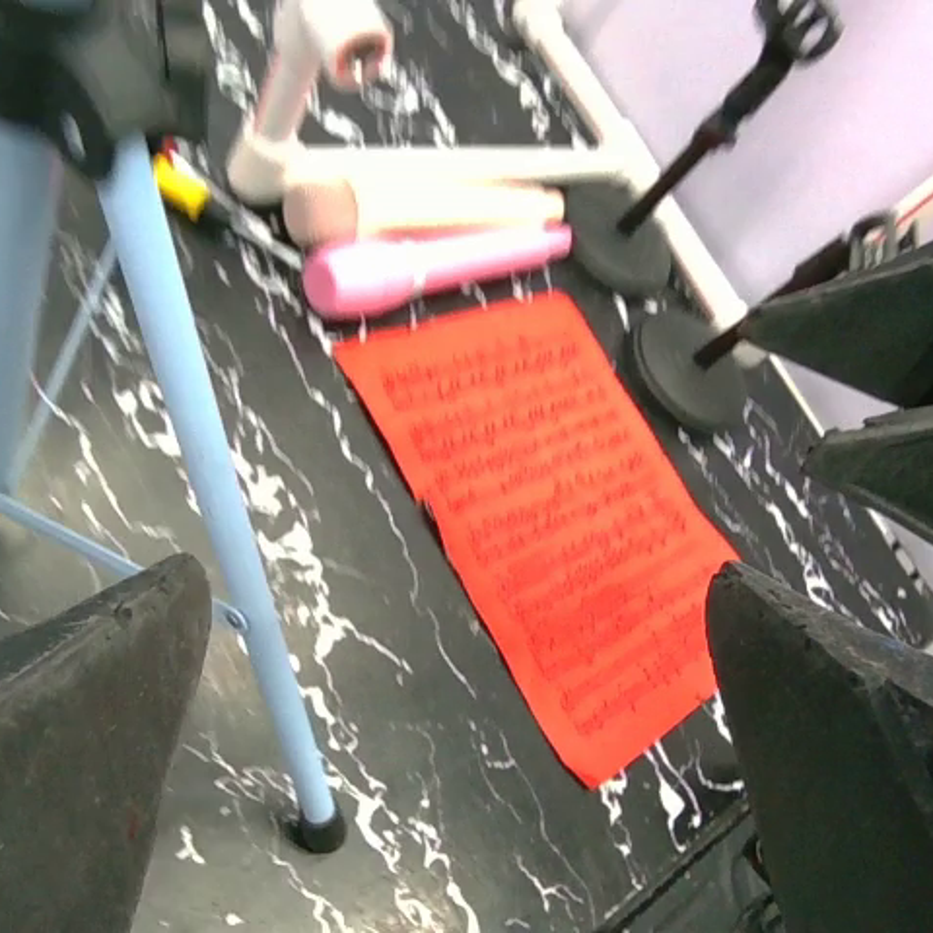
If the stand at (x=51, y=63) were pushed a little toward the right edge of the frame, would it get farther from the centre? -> No.
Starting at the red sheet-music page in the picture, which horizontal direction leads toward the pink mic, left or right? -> Left.
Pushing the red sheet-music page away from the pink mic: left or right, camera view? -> Right.
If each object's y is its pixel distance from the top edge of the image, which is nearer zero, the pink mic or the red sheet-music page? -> The pink mic.
